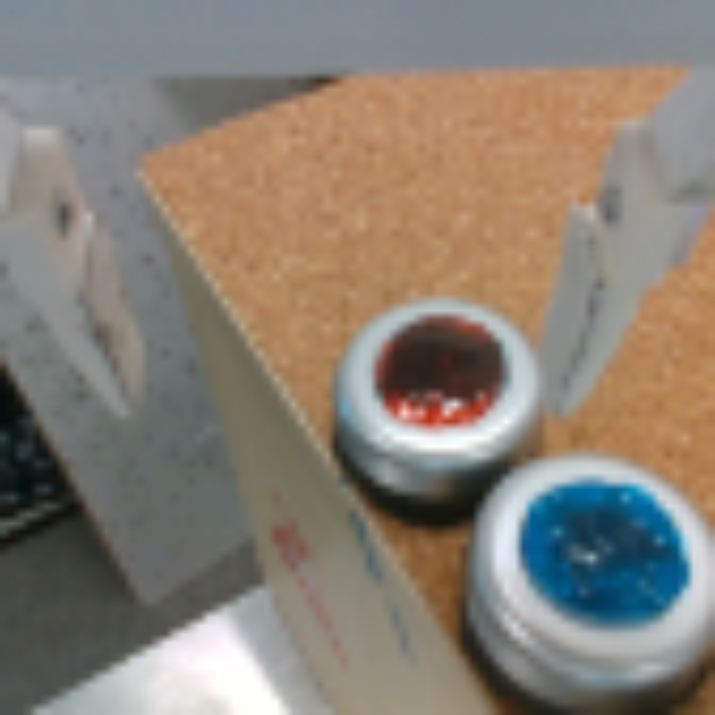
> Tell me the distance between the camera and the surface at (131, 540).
1.62 metres
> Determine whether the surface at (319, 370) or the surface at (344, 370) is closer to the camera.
The surface at (344, 370)
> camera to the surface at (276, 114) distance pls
0.44 metres
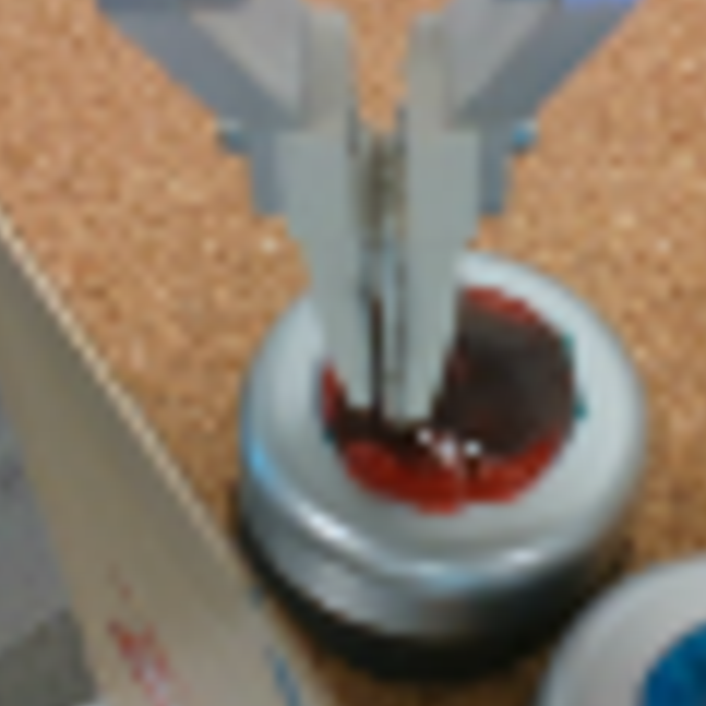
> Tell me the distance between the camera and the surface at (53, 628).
1.70 metres
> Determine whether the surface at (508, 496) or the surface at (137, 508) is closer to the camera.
The surface at (508, 496)
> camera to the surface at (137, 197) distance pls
0.28 metres
